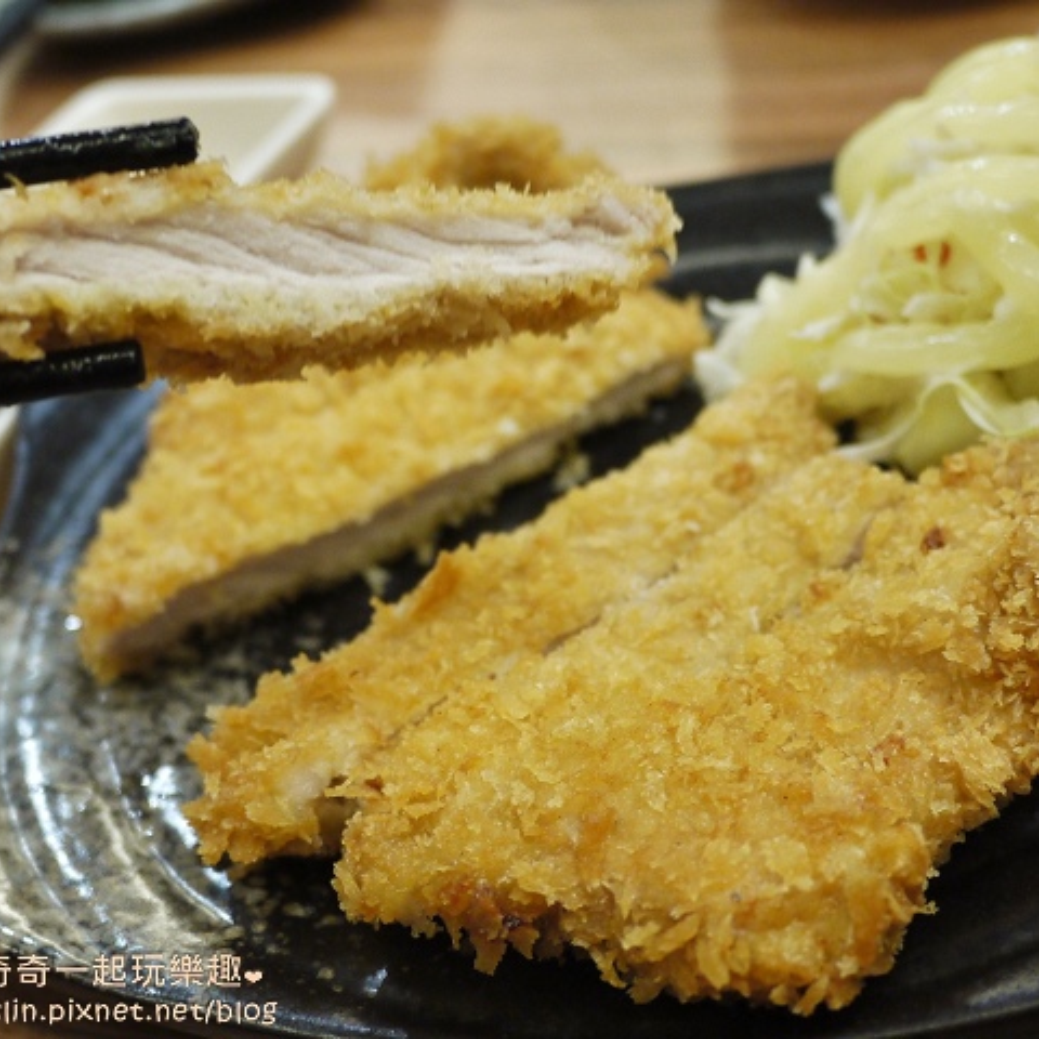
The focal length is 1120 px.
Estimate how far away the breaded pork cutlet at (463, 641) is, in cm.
19.7
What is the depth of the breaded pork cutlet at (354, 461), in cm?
24.0
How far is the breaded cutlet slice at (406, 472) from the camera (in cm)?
24.0
